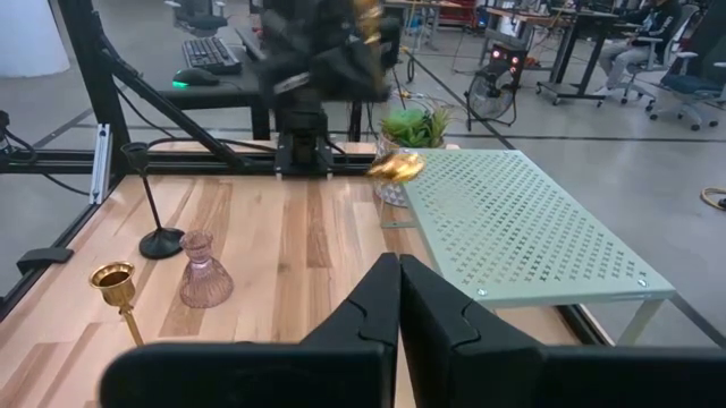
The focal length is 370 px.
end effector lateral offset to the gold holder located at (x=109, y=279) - 23 cm to the left
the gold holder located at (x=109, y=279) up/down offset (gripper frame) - 11 cm down
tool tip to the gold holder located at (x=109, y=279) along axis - 17 cm
